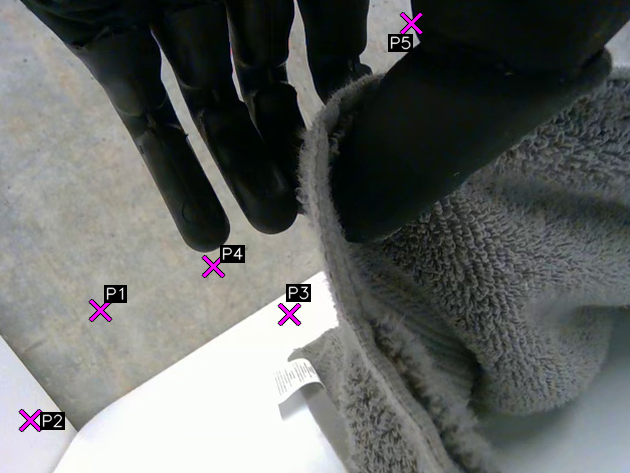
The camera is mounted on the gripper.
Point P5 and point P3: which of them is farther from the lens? Point P5 is deeper.
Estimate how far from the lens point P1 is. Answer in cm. Maybe 59.7 centimeters.
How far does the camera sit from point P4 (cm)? 63.3 centimeters or so.
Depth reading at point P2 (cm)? Estimated at 51.4 centimeters.
